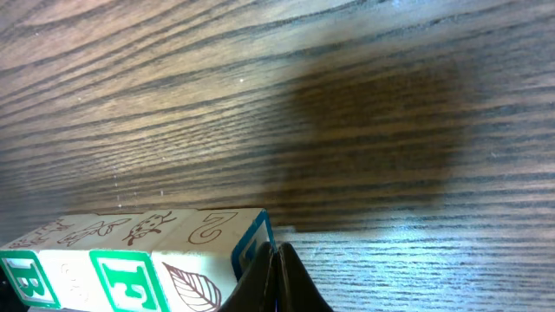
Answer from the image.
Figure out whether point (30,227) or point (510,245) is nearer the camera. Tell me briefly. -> Looks like point (510,245).
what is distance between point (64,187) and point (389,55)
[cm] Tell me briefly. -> It's about 16.0cm.
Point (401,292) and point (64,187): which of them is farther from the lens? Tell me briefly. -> Point (64,187).
